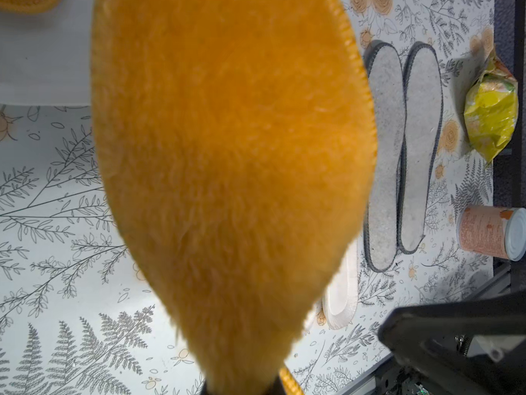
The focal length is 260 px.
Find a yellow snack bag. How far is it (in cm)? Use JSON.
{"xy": [492, 103], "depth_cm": 35.4}
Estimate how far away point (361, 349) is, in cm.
33.8
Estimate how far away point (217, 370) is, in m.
0.069
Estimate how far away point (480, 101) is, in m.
0.358
